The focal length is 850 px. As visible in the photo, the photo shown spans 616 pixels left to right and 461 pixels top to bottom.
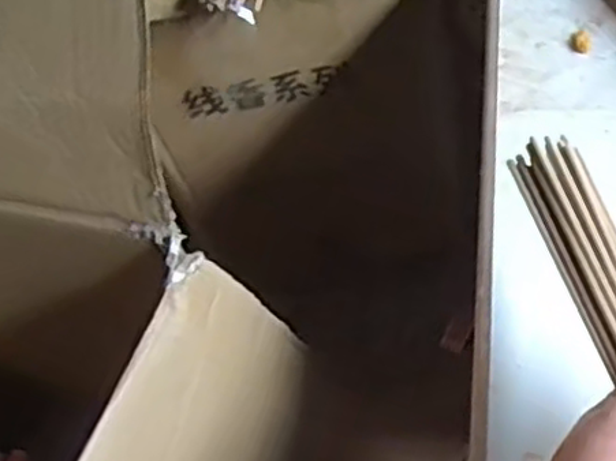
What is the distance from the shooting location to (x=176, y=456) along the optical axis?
1.547 feet

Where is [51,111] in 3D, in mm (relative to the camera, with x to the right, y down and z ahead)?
(-130, -64, 482)

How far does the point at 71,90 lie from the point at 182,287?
116 millimetres

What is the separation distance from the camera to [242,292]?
1.671ft

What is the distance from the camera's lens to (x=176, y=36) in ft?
2.125

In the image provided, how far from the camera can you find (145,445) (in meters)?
0.458

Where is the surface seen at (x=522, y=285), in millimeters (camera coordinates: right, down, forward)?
(107, 28, 416)

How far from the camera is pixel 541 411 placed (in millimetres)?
378

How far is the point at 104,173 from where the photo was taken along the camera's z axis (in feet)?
1.608

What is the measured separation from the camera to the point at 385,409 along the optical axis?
87.4cm

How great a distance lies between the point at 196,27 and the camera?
641 mm

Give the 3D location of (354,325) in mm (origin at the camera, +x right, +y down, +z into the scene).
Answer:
(53, 98, 919)

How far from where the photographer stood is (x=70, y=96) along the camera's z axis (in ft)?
1.543

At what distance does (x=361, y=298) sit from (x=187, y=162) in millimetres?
263

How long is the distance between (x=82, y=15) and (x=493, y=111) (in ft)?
0.719
